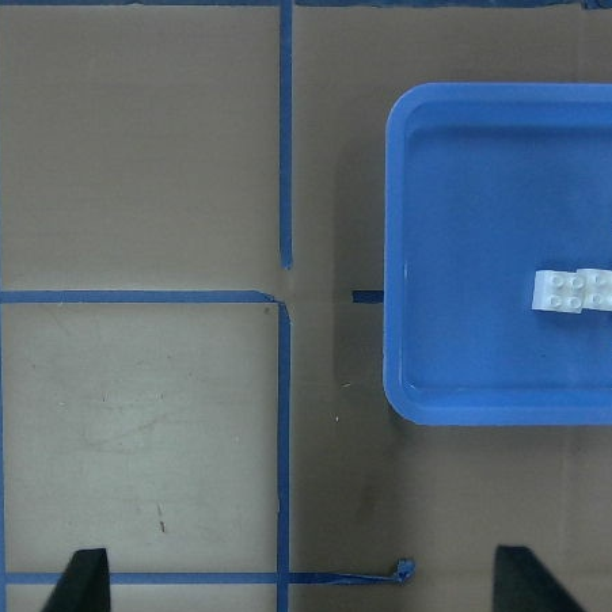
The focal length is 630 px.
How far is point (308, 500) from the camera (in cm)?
52.9
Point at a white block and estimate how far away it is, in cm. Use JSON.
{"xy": [558, 291], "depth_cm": 50.0}
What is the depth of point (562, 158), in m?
0.51
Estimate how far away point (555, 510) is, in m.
0.53
